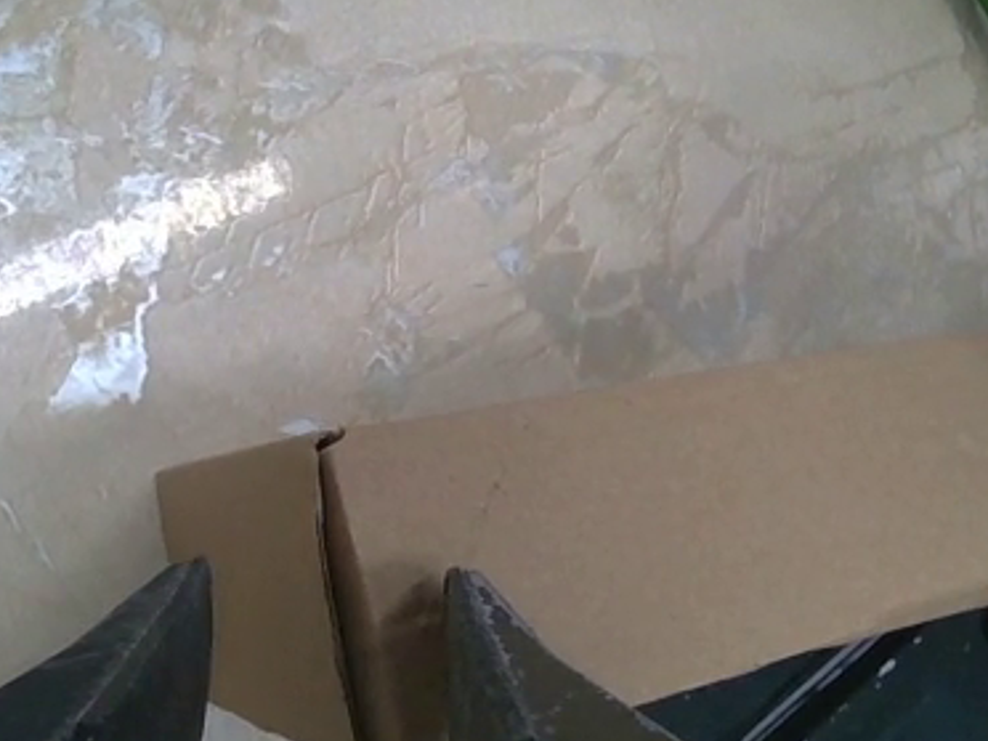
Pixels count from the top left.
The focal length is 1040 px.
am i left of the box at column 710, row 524 yes
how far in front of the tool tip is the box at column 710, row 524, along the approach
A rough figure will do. It's 2 cm.
